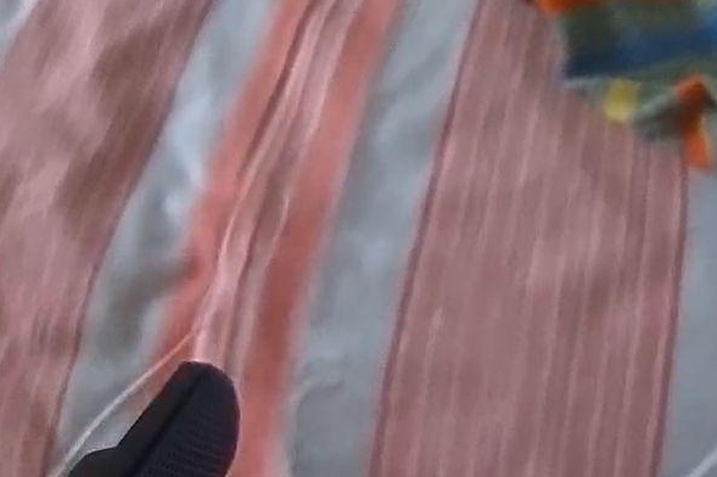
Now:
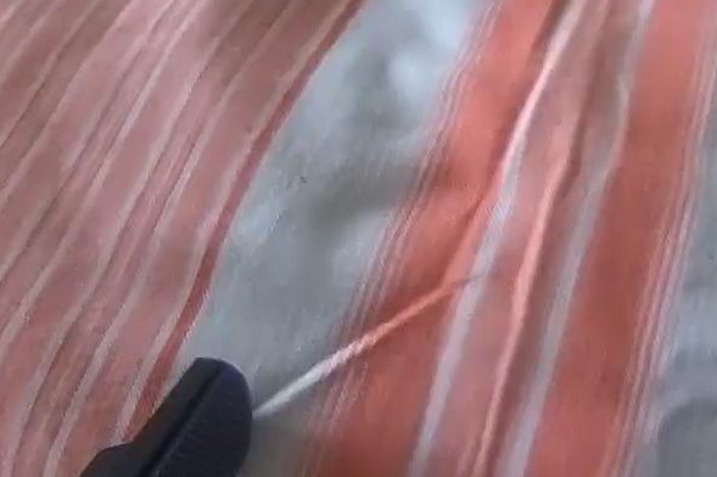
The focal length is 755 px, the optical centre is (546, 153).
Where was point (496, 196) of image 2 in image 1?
[216, 277]
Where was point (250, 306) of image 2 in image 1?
[98, 360]
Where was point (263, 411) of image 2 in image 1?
[109, 408]
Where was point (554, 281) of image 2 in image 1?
[241, 325]
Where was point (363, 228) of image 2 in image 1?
[147, 306]
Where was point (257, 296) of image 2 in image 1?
[100, 349]
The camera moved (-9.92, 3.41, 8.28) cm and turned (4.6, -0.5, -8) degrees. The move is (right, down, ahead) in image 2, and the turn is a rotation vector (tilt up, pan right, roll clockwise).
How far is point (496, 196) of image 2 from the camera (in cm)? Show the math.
Match in image 1: (216, 277)
Lens distortion: too large to triangulate
Estimated depth ≈ 13.2 cm
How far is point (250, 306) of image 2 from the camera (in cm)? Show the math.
Match in image 1: (98, 360)
Lens distortion: too large to triangulate
Estimated depth ≈ 11.3 cm
